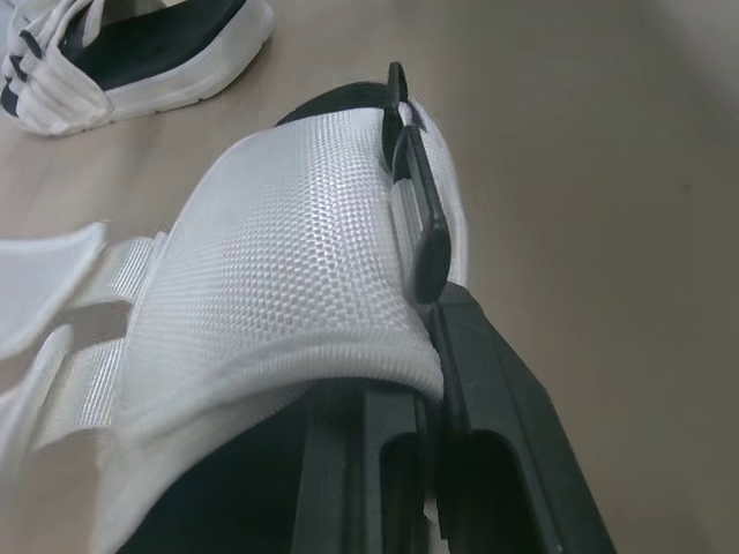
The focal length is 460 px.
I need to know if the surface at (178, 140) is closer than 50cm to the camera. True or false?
True.
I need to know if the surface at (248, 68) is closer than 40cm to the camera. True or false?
True.
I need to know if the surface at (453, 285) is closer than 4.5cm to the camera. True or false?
False.
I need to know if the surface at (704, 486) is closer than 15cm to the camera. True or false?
True.
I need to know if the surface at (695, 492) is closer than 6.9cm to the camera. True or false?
False.
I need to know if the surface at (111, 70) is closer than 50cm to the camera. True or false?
True.
